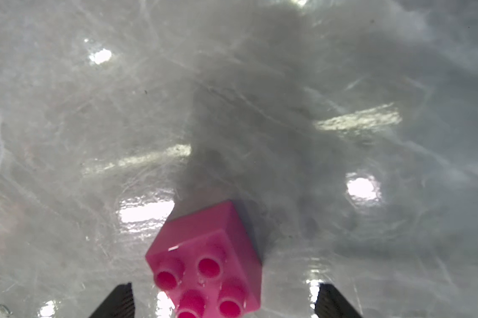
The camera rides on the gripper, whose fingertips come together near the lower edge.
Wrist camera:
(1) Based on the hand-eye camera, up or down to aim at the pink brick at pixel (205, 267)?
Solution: up
